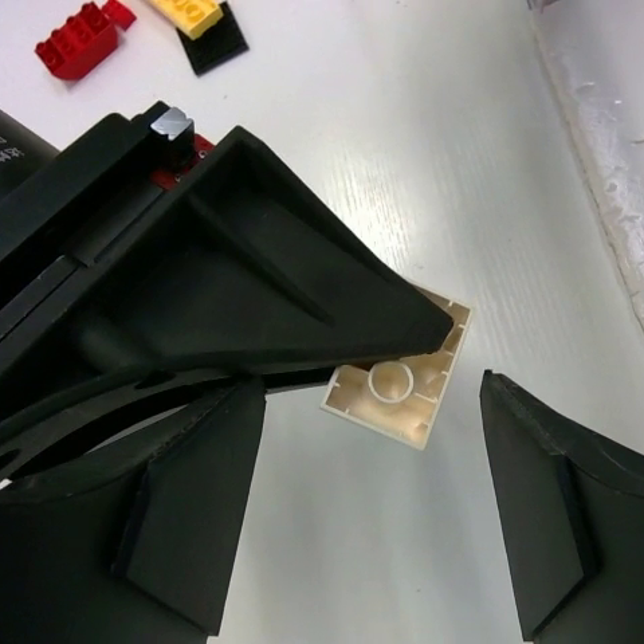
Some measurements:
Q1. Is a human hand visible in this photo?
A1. No, none is visible.

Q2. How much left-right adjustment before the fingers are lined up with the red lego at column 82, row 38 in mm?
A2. Left 237mm.

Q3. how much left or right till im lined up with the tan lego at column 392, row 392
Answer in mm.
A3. Right 6mm.

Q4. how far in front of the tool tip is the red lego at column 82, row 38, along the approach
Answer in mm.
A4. 356mm.

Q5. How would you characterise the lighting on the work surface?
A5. The surface is brightly lit, with a glossy reflection near the centre of the photo.

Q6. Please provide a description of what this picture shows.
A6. Black mechanical gripper parts extend over a pale surface, partly covering an upturned beige toy brick, while red, yellow and black pieces lie near the top left.

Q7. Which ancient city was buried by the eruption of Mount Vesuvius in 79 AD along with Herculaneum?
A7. The city was Pompeii.

